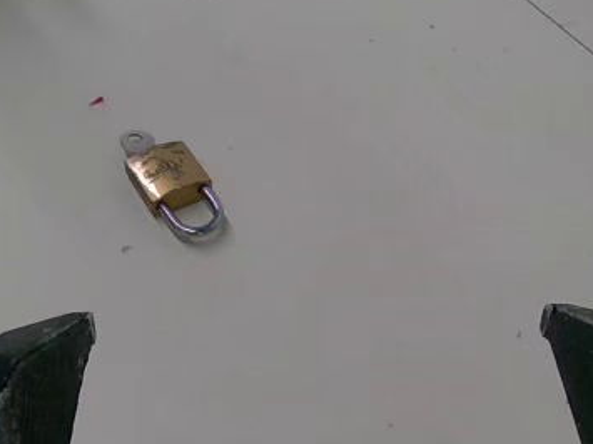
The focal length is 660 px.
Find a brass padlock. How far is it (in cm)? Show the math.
Pixel: (167, 174)
Endpoints: (144, 201), (200, 164)
Apparent size = sqrt((200 - 144)^2 + (201 - 164)^2) = 67 px
Actual size: about 2.4 cm
Distance from the camera = focal length * actual size / apparent size = 660 * 2.4 / 67 = 23.6 cm
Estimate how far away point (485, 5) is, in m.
0.31
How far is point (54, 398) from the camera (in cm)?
8.5
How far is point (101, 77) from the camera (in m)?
0.27
